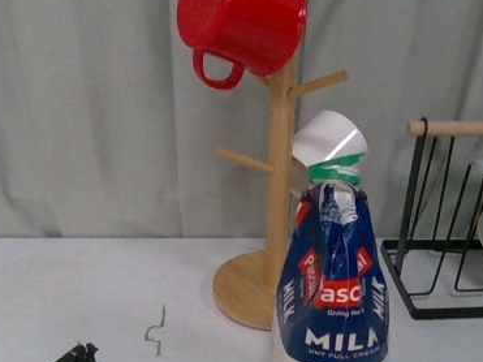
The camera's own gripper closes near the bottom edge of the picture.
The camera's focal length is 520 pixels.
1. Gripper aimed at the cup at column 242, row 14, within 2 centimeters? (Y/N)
N.
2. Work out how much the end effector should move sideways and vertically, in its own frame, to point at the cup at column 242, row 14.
You'd move 0.6 inches left and 1.1 inches up.
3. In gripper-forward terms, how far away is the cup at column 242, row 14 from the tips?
11.7 inches more.
